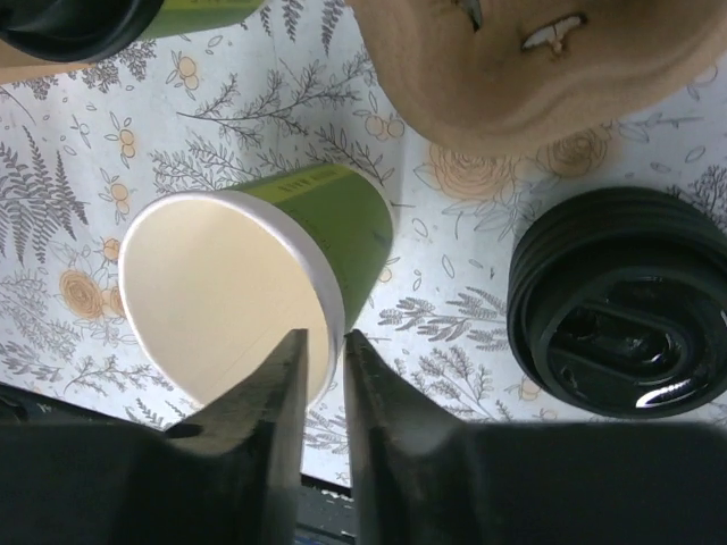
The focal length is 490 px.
| the black lid at 66,31 distance (gripper tips) | 11.6 centimetres |
